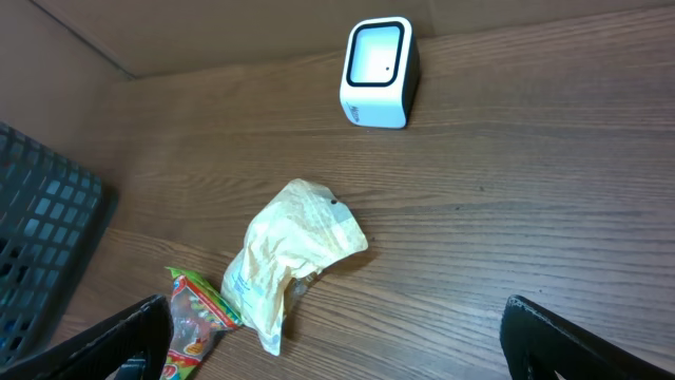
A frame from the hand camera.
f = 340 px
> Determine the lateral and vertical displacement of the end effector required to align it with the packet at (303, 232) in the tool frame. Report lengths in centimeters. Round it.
It's 4 centimeters to the left and 14 centimeters down.
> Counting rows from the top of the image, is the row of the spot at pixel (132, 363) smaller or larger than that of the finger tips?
The row number is larger for the spot at pixel (132, 363).
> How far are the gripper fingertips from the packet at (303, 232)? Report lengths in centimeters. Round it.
The gap is 30 centimeters.
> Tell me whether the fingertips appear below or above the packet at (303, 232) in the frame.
The fingertips appear below the packet at (303, 232) in the frame.
